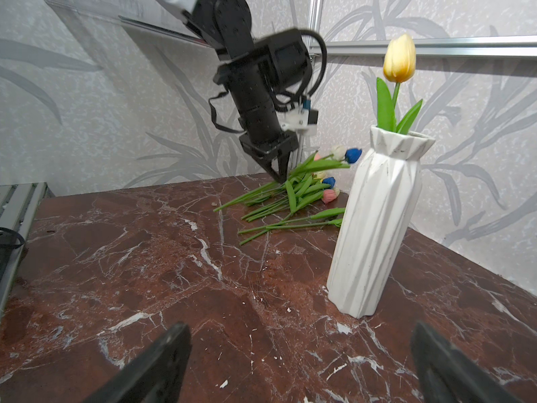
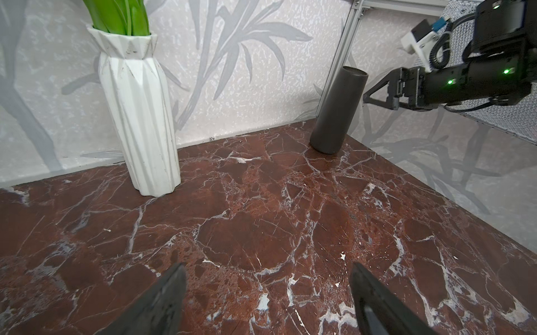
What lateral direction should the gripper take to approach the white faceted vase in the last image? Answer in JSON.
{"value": "left"}

